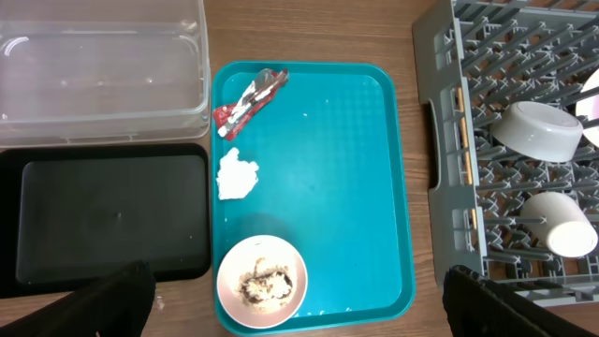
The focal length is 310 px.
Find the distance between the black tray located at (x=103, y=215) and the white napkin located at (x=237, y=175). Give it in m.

0.197

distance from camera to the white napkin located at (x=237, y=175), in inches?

17.4

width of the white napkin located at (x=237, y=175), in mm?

56

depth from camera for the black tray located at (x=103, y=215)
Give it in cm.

42.8

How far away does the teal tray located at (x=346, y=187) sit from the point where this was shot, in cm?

49.3

